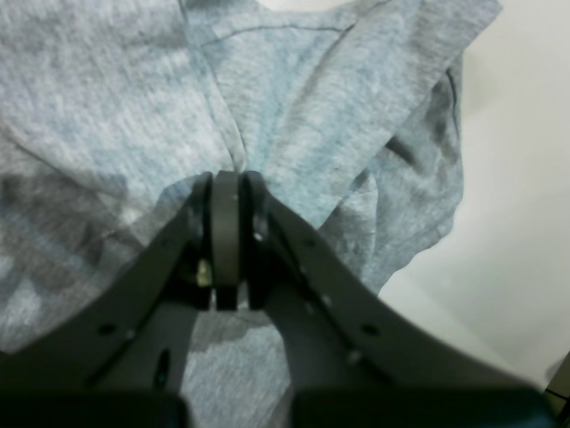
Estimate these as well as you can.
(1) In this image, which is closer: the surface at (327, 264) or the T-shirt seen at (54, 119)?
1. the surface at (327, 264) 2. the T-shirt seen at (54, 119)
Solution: 1
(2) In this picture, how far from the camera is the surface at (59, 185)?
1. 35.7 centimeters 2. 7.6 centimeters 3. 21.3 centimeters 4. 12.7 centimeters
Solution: 4
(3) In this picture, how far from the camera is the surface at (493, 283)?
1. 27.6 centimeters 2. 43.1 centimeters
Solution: 1
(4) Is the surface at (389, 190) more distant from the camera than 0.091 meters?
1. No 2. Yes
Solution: 2
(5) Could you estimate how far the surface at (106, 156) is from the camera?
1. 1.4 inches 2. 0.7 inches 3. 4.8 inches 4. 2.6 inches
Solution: 3
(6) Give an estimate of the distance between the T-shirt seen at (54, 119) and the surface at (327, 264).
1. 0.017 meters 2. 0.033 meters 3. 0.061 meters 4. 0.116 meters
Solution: 4
